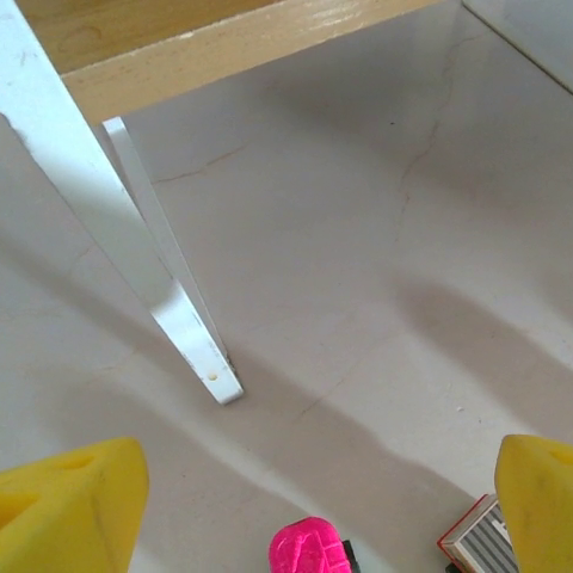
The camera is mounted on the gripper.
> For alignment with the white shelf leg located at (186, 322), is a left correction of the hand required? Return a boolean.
True
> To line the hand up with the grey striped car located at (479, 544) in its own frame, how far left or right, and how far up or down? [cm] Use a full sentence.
Move the gripper 5 cm to the right and 7 cm down.
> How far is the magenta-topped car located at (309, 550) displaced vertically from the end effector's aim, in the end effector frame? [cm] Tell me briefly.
Move 7 cm down.
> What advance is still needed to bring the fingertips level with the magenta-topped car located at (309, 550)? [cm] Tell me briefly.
Around 3 cm to go.
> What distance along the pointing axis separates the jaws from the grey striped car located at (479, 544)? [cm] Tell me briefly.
3 cm in the pointing direction.
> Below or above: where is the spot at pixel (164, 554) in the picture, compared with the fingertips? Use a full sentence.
The spot at pixel (164, 554) appears below the fingertips in the picture.
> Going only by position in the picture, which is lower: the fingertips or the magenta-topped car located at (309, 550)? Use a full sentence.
The magenta-topped car located at (309, 550) is lower in the picture.
